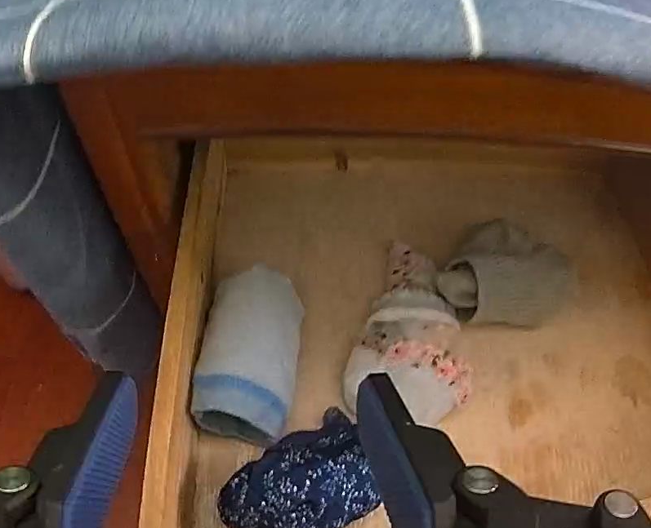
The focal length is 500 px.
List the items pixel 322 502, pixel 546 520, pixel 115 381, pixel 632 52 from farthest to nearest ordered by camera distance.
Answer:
pixel 322 502, pixel 632 52, pixel 115 381, pixel 546 520

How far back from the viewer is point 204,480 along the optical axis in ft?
0.855

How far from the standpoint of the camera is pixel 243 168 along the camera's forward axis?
38.2 cm

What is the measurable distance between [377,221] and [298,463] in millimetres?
197

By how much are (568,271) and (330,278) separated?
0.536ft

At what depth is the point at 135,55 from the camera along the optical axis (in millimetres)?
119

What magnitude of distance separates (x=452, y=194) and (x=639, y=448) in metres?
0.238

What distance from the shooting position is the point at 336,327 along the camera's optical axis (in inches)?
12.59

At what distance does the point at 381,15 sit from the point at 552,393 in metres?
0.268

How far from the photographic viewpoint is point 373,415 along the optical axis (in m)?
0.106

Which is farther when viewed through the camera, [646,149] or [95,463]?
[646,149]

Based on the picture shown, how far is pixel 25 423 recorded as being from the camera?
502mm

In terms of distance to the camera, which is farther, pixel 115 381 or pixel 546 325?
pixel 546 325

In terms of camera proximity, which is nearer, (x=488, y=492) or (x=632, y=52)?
(x=488, y=492)

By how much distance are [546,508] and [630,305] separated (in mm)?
325

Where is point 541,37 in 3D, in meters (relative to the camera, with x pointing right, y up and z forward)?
(0.065, 0.064, 0.126)

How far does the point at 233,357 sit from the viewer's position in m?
0.252

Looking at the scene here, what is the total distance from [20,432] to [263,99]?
520mm

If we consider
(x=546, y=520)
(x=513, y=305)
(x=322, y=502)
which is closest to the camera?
(x=546, y=520)

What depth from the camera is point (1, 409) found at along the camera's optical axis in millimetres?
507

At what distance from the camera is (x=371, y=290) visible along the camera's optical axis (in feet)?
1.104

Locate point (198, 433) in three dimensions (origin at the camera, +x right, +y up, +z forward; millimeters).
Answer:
(-70, -98, 268)

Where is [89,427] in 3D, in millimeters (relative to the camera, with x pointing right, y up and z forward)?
(-44, -32, 85)
